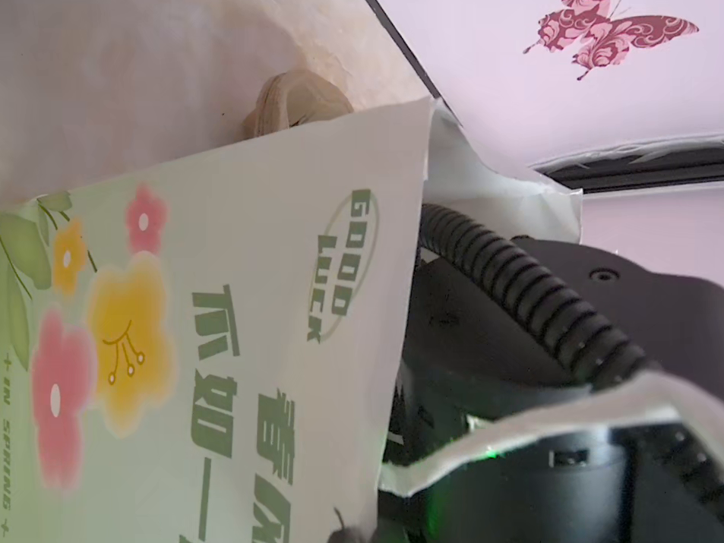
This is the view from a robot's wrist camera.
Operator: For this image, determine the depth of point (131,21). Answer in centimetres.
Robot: 32.9 cm
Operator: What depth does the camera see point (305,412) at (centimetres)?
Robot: 10.3 cm
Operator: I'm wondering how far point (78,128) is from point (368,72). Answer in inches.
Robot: 12.9 in
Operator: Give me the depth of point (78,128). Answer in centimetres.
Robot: 30.1 cm
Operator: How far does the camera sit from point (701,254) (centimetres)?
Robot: 72.6 cm
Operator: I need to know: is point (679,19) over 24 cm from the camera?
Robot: yes
